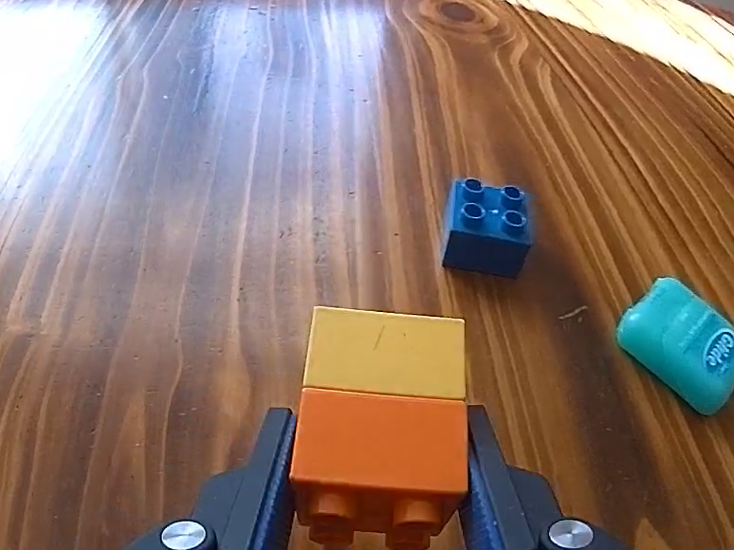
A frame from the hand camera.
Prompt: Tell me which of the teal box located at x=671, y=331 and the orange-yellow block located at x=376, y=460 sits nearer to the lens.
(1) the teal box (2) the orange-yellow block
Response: (2)

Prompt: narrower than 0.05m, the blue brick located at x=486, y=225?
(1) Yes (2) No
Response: (1)

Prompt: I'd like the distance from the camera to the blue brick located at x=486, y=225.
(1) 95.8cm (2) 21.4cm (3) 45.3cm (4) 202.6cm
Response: (2)

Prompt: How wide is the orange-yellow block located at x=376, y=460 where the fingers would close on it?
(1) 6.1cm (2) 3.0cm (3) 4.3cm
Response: (2)

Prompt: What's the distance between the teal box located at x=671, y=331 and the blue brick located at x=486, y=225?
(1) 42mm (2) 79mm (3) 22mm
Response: (2)

